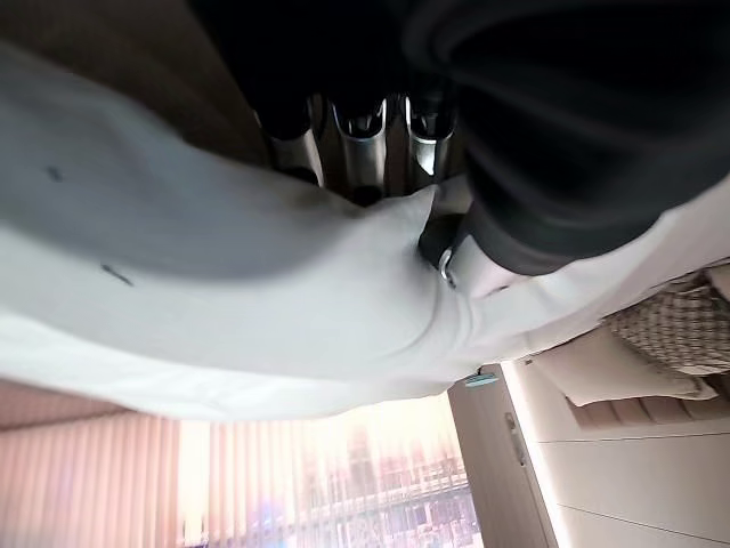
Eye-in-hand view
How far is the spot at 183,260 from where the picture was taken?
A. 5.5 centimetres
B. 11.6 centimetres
B. 11.6 centimetres

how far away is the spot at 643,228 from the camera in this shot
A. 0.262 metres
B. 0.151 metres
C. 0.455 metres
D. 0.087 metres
D. 0.087 metres

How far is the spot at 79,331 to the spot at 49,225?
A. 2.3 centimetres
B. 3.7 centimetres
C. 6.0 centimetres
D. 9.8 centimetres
B. 3.7 centimetres

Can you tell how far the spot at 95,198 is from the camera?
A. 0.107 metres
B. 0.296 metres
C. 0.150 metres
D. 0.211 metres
A. 0.107 metres

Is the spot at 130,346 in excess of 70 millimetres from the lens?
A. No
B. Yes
B. Yes

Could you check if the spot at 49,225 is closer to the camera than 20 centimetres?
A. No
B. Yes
B. Yes

